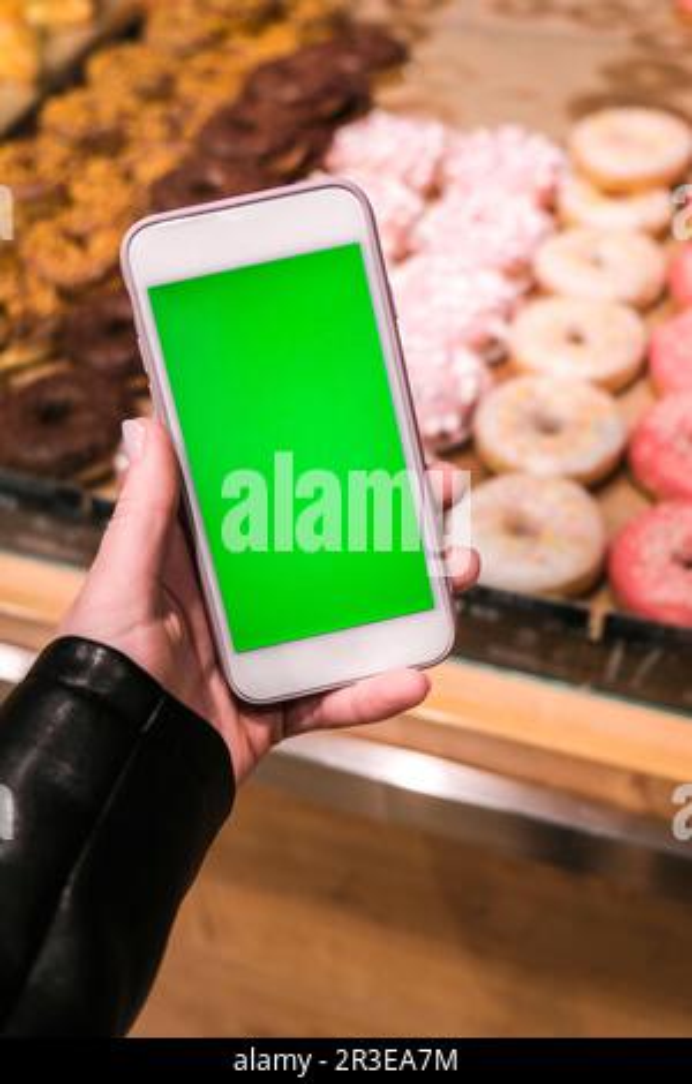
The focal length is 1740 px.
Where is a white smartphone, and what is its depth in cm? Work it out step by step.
Location: (294, 434)
Edges: (238, 199), (344, 683)
Span in pixels = sqrt((344 - 238)**2 + (683 - 199)**2) = 495 px
True span ~ 13.6 cm
Distance = focal length * true span / span in pixels = 1740 * 13.6 / 495 = 47.8 cm
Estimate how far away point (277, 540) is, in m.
0.483
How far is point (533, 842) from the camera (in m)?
0.548
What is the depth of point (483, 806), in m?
0.545
